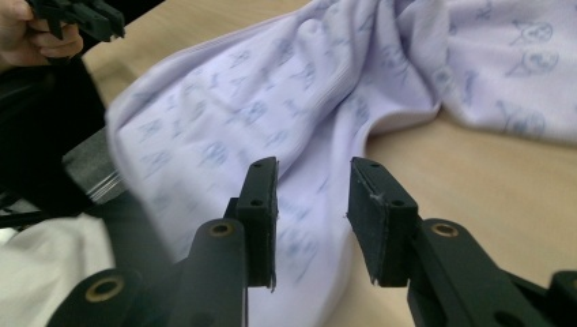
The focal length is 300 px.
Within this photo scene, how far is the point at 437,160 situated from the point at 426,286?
0.483 ft

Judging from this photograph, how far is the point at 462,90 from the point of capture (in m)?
0.21

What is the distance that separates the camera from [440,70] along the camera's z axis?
8.37 inches

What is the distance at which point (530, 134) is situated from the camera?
0.592ft

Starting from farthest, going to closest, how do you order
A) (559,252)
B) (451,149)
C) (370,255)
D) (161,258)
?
(161,258) → (451,149) → (559,252) → (370,255)

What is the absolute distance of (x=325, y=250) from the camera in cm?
17.5

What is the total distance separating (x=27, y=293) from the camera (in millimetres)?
243

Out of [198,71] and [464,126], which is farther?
[198,71]

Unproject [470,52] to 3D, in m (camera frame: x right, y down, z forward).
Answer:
(0.147, -0.089, 0.236)

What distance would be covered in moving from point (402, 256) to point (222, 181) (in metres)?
0.17

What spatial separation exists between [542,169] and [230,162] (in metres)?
0.20

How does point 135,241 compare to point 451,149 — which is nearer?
point 451,149

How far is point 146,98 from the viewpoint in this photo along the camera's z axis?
327mm

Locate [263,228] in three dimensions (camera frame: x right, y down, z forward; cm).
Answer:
(-0.6, 1.6, 7.5)

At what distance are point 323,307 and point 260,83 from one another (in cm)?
21.2

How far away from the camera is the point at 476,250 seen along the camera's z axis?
0.06 m

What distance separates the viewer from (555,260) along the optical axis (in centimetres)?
14.0
